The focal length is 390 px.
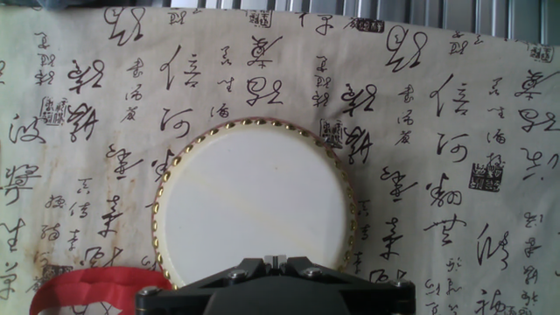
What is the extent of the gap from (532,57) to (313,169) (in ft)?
0.977

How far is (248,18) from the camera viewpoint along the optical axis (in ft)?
1.386

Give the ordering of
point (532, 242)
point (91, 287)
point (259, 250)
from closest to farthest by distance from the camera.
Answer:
point (259, 250), point (91, 287), point (532, 242)

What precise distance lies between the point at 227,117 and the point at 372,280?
0.226 metres

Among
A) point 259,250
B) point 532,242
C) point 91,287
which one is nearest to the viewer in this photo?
point 259,250

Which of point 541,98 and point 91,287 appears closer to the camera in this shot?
point 91,287

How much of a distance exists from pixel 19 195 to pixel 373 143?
371 millimetres

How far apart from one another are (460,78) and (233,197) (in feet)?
0.943

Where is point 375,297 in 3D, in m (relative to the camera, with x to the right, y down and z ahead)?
(0.028, 0.042, 0.117)

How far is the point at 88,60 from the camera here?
1.395 ft

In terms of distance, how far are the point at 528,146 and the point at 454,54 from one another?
123mm

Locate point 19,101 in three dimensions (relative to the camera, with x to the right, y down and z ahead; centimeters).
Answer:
(-27.7, -5.5, 41.7)

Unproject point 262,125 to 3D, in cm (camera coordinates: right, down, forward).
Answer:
(-1.6, -2.2, 31.4)

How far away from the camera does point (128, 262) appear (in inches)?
15.83

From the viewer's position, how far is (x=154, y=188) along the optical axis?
413 millimetres

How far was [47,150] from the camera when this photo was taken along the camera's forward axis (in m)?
0.413

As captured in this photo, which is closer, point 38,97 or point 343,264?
point 343,264

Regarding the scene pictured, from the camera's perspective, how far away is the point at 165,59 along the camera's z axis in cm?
42.5

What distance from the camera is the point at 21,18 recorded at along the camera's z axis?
0.421 metres

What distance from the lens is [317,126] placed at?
1.360 ft

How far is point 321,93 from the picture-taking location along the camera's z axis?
41.9 centimetres

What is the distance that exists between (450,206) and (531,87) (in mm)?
158

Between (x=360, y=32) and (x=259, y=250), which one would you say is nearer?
(x=259, y=250)
